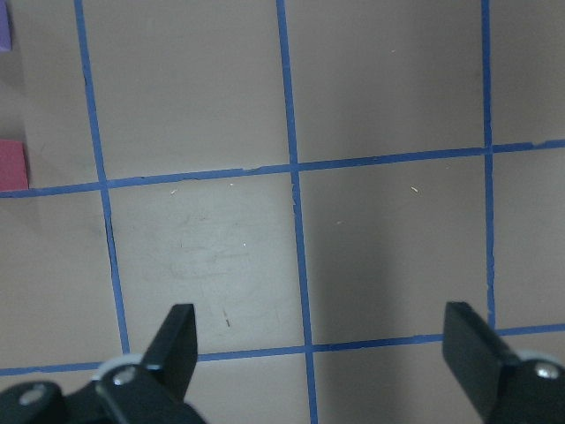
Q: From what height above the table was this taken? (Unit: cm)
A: 51.5 centimeters
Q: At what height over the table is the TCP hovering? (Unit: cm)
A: 36.3 centimeters
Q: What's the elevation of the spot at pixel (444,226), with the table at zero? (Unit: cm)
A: 0.0 centimeters
